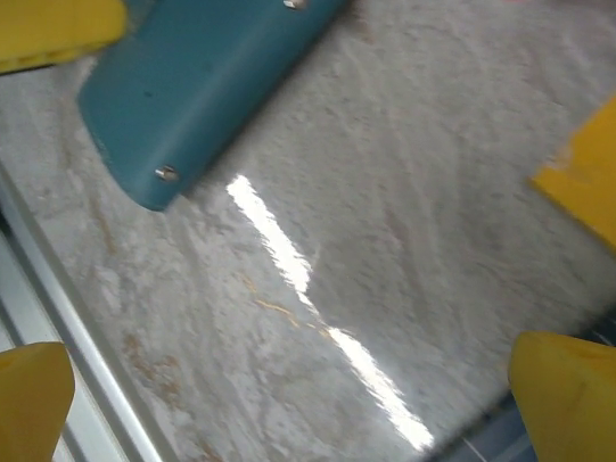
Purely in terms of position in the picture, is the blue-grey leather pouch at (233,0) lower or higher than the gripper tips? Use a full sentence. The blue-grey leather pouch at (233,0) is higher in the picture.
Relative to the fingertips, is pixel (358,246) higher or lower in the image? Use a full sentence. Pixel (358,246) is higher in the image.
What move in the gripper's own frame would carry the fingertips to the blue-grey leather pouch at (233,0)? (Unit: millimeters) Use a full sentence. Measured from the fingertips in the gripper frame, the blue-grey leather pouch at (233,0) lies 18 mm left, 66 mm up and 91 mm forward.
